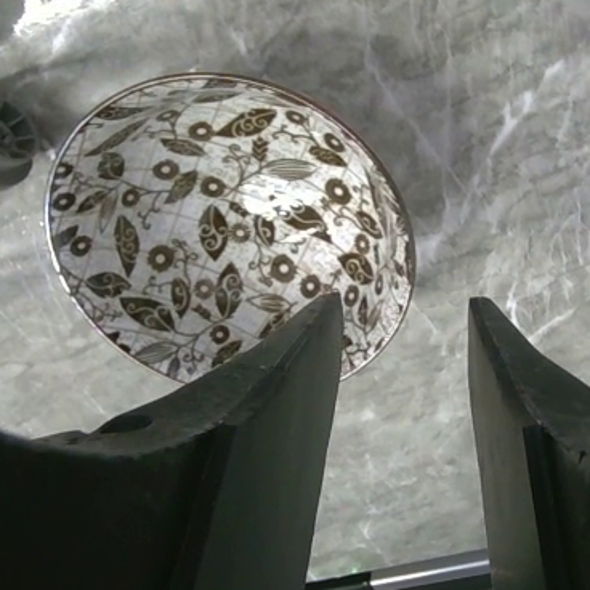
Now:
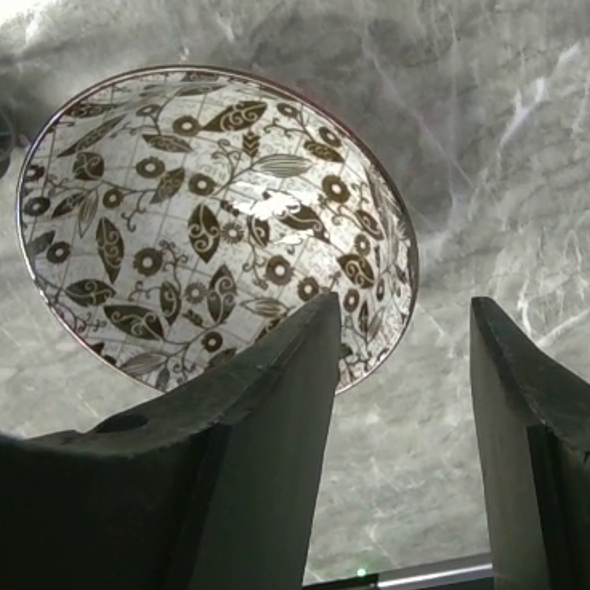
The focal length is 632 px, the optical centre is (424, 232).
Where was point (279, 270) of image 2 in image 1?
[283, 268]
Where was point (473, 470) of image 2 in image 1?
[465, 467]
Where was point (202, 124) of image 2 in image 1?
[216, 129]
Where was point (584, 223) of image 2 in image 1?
[568, 227]
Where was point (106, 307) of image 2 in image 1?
[122, 298]
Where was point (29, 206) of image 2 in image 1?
[57, 201]
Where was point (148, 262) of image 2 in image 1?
[161, 258]
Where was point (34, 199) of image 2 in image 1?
[62, 195]
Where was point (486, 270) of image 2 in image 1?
[477, 270]
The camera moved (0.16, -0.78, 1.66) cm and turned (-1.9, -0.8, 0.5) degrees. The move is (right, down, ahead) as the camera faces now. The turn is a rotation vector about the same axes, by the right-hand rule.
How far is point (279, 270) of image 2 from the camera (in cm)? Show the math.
Same point in image 1: (283, 268)
Lens distortion: small
Without the rotation = (283, 268) rotated by (1.9, 0.8, -0.5) degrees = (293, 248)
Parallax in y = 248 - 270 = -22 px
Pixels from centre = 248 - 232 = 16 px
Depth = (focal length * move down - pixels from centre * move ahead) / parallax = (632 * (-0.78) - 16 * 1.66) / (-22) = (-492.96 - 26.56) / (-22) = -519.52 / (-22) = 23.6 cm
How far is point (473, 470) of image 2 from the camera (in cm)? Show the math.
Same point in image 1: (465, 467)
Lens distortion: small
Without the rotation = (465, 467) rotated by (1.9, 0.8, -0.5) degrees = (475, 443)
Parallax in y = 443 - 470 = -27 px
Pixels from centre = 443 - 232 = 211 px
Depth = (focal length * move down - pixels from centre * move ahead) / parallax = (632 * (-0.78) - 211 * 1.66) / (-27) = (-492.96 - 350.26) / (-27) = -843.22 / (-27) = 31.2 cm
